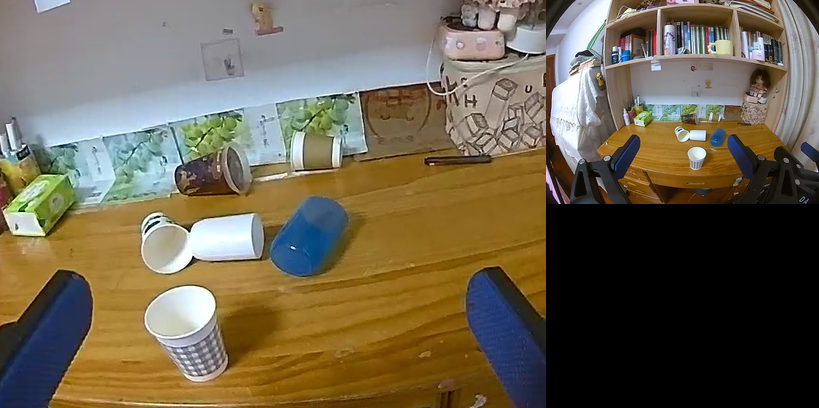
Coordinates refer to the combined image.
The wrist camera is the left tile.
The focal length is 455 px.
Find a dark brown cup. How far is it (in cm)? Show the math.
Location: (213, 172)
Edge pixels: (174, 173), (250, 169)
Size in the image = √((250 − 174)² + (173 − 169)²) = 76 px
Actual size ≈ 13.0 cm
Distance from the camera = focal length × actual size / size in the image = 455 × 13.0 / 76 = 77.8 cm
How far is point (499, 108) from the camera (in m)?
0.65
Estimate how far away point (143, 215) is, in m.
0.74
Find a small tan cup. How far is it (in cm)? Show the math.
Location: (315, 151)
Edge pixels: (291, 151), (341, 151)
Size in the image = 341 − 291 = 50 px
Actual size ≈ 8.2 cm
Distance from the camera = focal length × actual size / size in the image = 455 × 8.2 / 50 = 74.6 cm
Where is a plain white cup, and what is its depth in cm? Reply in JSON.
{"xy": [229, 237], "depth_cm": 55.9}
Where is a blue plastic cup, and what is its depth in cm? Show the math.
Location: (308, 237)
Edge pixels: (286, 272), (331, 199)
Size in the image = √((331 − 286)² + (272 − 199)²) = 86 px
Actual size ≈ 10.8 cm
Distance from the camera = focal length × actual size / size in the image = 455 × 10.8 / 86 = 57.1 cm
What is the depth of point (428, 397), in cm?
37.5
